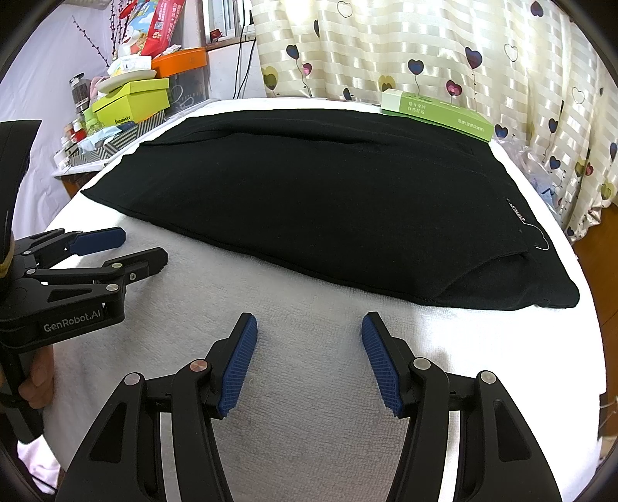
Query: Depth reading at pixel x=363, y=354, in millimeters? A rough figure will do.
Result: 110 mm.
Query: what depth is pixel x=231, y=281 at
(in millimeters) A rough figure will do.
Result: 141 mm.
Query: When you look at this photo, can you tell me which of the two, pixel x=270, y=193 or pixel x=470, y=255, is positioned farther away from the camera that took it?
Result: Pixel x=270, y=193.
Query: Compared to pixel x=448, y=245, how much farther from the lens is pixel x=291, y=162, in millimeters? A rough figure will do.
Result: 82 mm.
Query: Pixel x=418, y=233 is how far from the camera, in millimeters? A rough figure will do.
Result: 150 mm.
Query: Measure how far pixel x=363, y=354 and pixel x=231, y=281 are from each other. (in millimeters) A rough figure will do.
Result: 87 mm.
